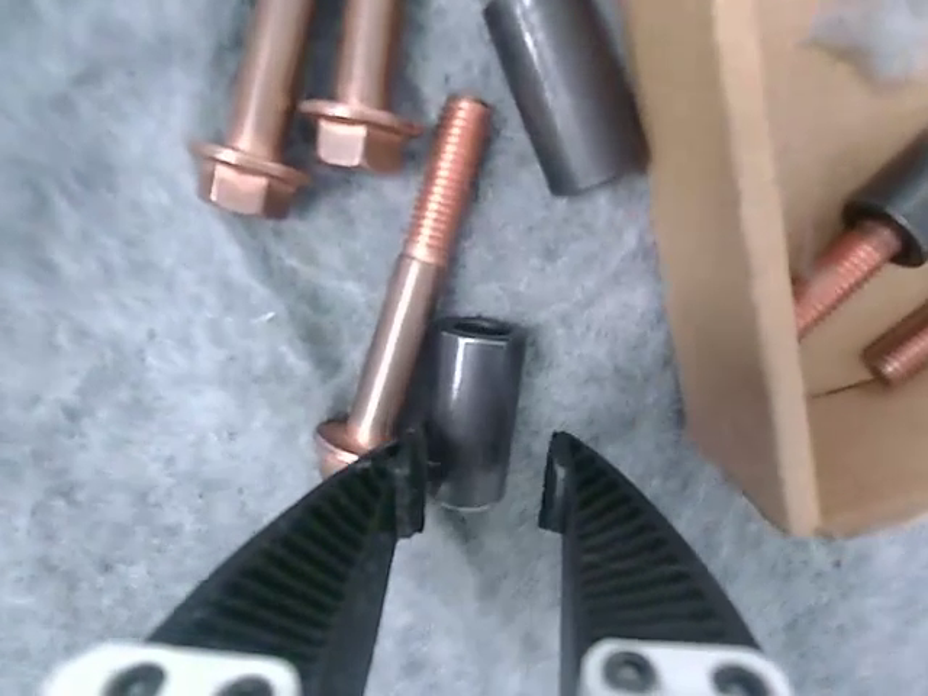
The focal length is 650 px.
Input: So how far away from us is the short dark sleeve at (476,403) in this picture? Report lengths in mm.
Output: approx. 121 millimetres
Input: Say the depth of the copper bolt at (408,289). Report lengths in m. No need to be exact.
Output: approx. 0.12 metres
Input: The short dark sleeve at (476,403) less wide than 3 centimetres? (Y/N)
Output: Y
